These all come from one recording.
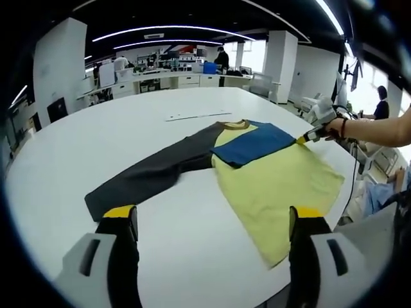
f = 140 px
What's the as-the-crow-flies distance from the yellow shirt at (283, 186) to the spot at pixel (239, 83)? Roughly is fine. Roughly 135 inches.
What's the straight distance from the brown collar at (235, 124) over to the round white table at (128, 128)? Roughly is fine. Looks like 16 inches.
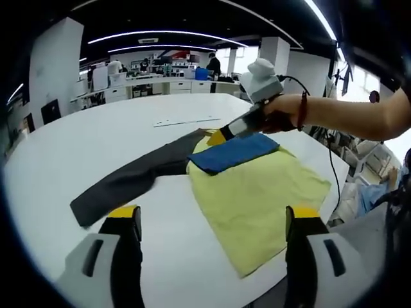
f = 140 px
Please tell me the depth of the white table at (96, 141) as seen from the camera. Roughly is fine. Somewhere near 15 inches.
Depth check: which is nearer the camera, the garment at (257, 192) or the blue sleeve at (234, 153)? the garment
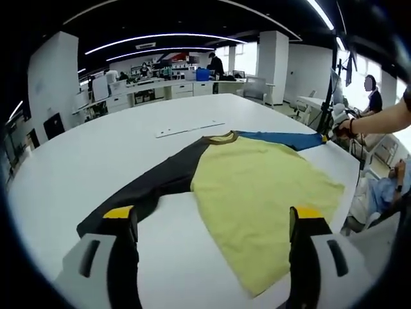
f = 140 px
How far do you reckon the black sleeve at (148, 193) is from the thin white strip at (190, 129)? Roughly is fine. Approximately 13 inches.
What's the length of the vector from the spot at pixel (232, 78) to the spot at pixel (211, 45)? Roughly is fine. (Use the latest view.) I get 188 inches.
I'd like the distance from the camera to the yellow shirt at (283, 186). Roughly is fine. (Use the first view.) 10 inches.
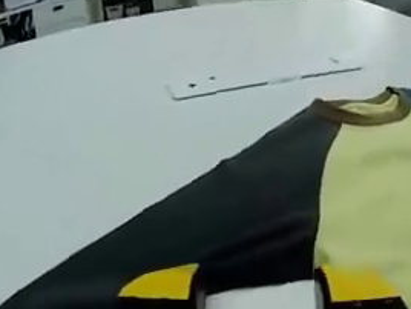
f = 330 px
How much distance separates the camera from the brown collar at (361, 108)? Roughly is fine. About 13 inches from the camera.
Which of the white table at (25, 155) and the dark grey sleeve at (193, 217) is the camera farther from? The white table is further.
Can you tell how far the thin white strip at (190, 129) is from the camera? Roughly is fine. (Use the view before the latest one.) I'd say 21 inches.
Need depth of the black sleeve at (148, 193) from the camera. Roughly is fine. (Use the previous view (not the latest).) 10 inches or so.
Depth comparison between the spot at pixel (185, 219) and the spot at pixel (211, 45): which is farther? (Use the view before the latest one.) The spot at pixel (211, 45) is more distant.
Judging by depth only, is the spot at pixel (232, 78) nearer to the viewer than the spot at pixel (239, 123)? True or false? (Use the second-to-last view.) false
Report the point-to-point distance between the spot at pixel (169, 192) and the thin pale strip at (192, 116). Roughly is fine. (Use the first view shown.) roughly 14 inches
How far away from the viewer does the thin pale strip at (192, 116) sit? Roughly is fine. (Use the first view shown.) I'd estimate 21 inches.
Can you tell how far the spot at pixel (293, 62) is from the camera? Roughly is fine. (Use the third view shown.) About 134 inches from the camera.
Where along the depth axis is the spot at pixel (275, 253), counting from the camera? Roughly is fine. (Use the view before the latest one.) Close to 6 inches.
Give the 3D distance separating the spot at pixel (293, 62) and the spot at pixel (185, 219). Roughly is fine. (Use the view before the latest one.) 214 inches
